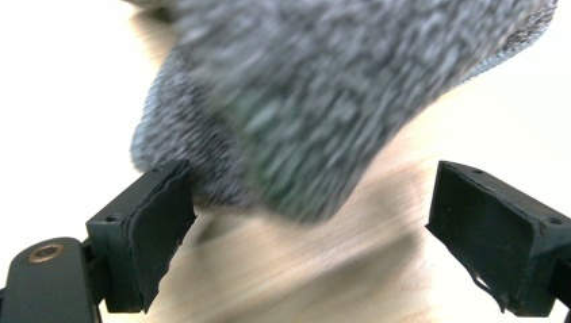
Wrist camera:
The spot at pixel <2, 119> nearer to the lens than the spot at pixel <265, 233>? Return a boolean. false
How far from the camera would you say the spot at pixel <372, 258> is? 0.103 m
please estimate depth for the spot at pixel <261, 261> 0.103 m
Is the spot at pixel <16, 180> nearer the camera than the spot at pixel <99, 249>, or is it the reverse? the spot at pixel <99, 249>
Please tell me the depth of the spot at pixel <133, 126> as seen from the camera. 0.121 m
